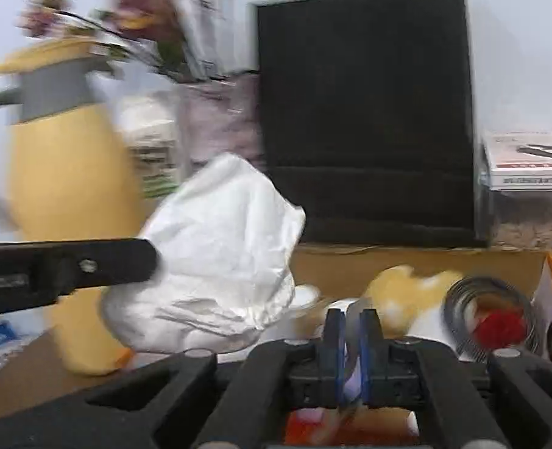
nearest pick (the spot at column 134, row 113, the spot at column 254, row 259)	the spot at column 254, row 259
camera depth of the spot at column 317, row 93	48.6cm
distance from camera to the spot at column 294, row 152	52.8cm
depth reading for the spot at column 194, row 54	53.5cm
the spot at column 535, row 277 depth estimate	37.7cm
